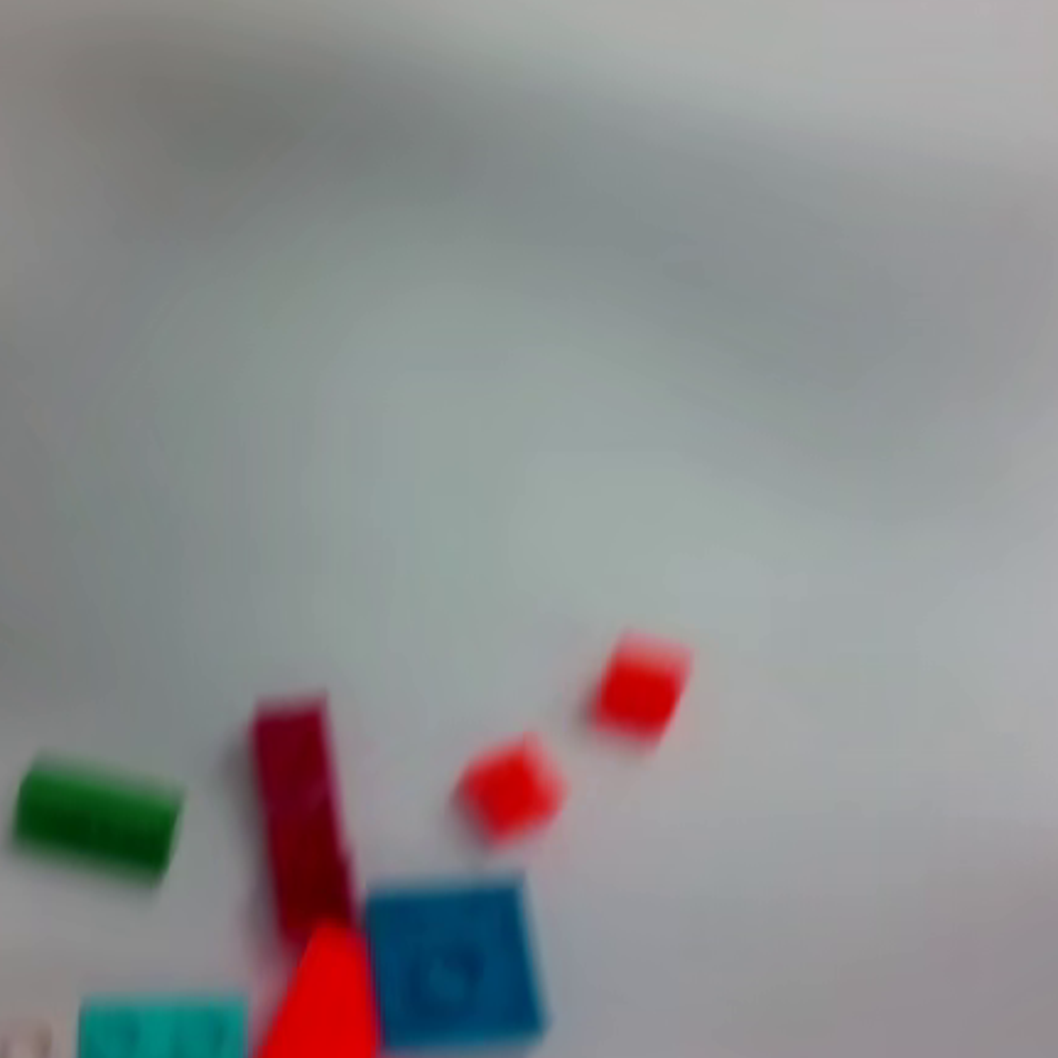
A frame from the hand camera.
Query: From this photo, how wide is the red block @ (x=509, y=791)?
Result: ~0.8 in
